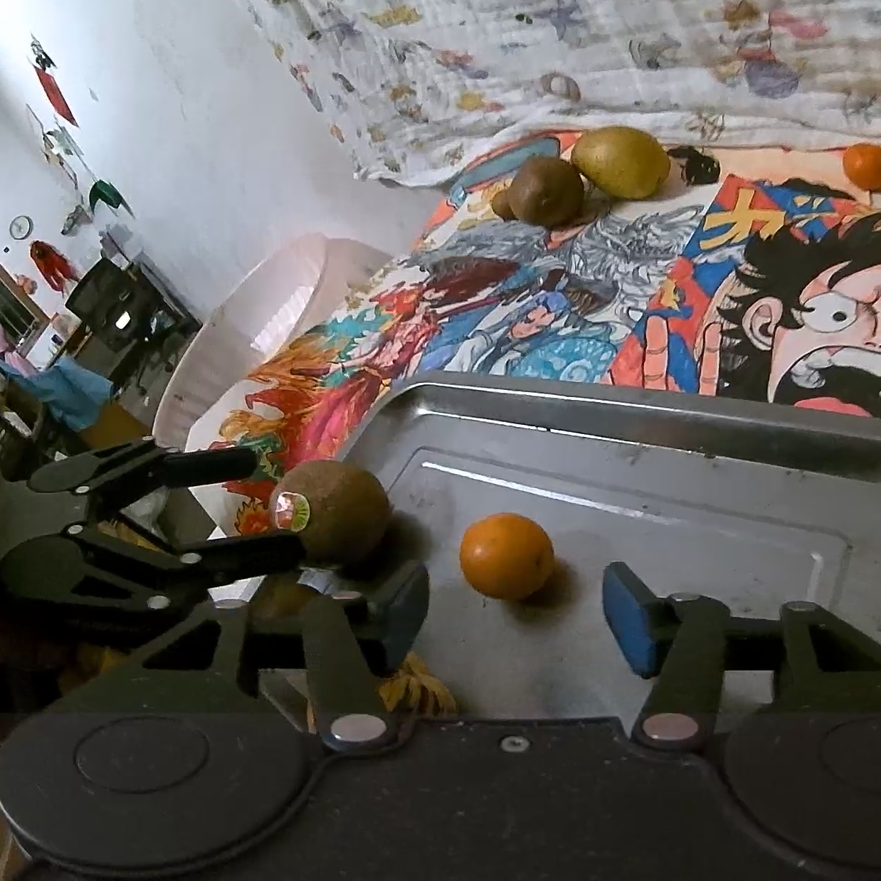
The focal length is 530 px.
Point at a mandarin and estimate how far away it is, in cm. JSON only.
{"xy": [505, 556], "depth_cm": 18.5}
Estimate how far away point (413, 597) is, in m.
0.122
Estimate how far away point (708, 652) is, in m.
0.075
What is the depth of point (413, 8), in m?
0.383
